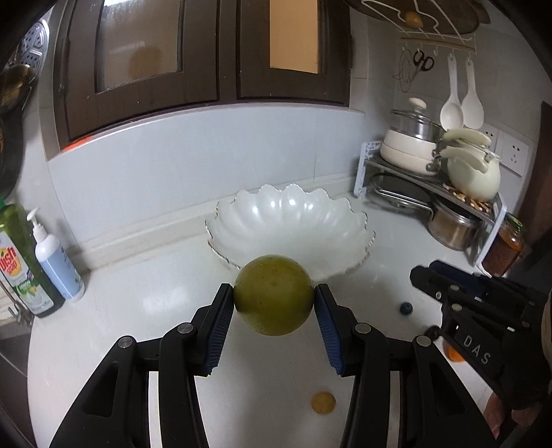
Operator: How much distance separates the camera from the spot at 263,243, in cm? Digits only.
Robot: 40.9
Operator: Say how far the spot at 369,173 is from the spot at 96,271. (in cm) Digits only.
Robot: 73.5
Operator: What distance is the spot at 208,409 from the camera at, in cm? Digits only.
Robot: 16.9
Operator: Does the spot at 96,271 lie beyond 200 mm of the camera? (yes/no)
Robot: yes
